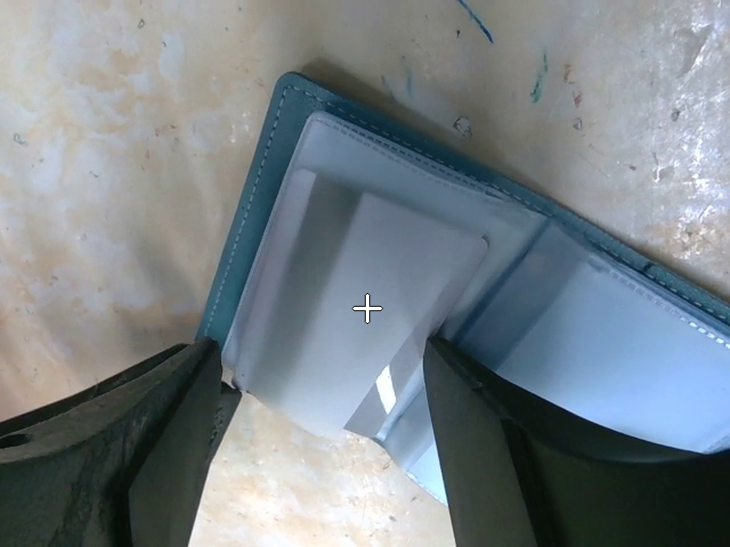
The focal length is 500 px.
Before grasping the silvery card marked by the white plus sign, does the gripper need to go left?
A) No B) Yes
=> A
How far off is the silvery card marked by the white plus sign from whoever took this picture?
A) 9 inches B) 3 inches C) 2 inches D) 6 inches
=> D
